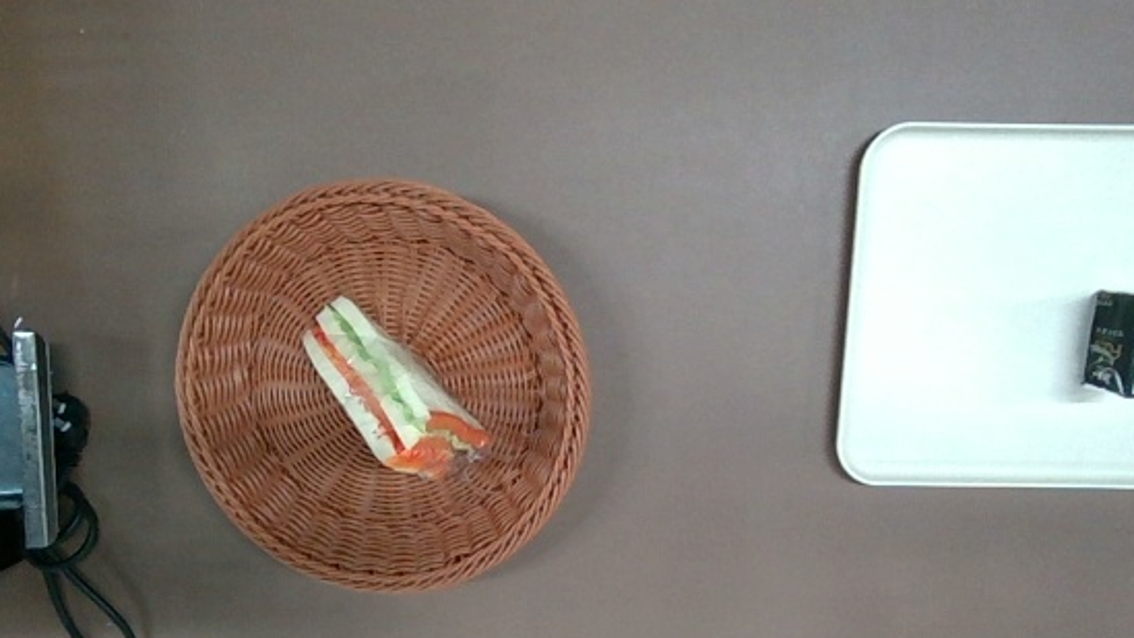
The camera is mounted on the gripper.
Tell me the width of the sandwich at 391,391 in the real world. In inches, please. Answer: approximately 2.3 inches
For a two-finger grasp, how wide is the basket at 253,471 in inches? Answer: approximately 11.4 inches
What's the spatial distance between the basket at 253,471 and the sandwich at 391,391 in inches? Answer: approximately 5.7 inches
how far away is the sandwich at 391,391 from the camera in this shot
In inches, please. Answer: approximately 20.7 inches
